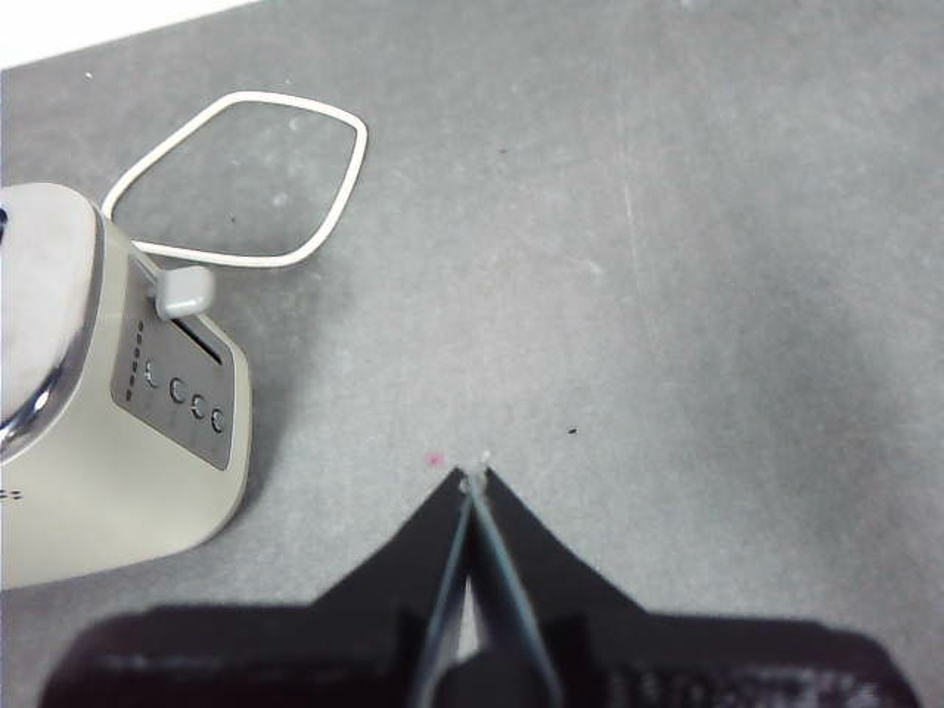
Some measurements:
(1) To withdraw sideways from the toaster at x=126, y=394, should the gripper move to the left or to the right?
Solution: right
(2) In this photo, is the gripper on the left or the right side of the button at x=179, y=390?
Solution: right
